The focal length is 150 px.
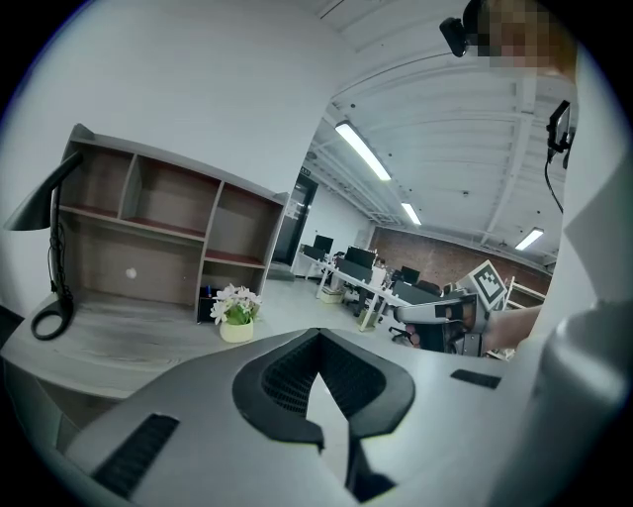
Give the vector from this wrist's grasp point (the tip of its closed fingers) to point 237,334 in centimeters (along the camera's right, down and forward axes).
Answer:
(-29.6, 24.0, 36.8)

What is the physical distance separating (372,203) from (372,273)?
253.4cm

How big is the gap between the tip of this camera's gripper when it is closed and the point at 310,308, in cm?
266.6

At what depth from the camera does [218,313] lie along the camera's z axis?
1.421 ft

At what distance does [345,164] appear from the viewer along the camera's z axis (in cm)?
274.1

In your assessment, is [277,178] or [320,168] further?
[320,168]

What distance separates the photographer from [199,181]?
18.27 inches

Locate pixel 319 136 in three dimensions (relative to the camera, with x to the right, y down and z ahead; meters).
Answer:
(0.067, -1.952, 2.070)

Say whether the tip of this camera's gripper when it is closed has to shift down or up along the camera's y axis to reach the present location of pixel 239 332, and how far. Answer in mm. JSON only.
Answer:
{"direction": "down", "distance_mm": 232}

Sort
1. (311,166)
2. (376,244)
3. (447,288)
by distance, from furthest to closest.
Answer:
(376,244) > (311,166) > (447,288)

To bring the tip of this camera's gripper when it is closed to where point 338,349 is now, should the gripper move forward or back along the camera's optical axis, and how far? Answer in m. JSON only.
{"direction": "back", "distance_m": 0.027}

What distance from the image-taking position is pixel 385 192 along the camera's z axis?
3259 mm

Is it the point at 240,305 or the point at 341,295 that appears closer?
the point at 240,305

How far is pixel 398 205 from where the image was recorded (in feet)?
11.851

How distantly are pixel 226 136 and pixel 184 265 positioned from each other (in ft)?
1.905

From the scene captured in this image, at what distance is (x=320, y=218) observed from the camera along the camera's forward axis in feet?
13.243

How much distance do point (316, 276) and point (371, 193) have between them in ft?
9.006

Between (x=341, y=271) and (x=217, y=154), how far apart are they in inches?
103.11

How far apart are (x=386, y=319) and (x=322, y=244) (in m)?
2.257

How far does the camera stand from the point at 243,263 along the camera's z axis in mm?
558

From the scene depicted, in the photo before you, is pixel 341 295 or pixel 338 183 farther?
pixel 338 183

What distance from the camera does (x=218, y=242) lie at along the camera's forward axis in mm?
582

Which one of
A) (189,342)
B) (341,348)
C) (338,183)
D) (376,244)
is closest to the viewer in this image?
(341,348)

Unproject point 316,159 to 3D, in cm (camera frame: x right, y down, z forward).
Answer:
(2.5, -208.0, 293.7)

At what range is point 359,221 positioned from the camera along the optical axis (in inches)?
197.71

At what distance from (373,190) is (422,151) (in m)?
1.781

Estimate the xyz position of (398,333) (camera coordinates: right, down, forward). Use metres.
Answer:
(1.547, 1.474, 2.415)
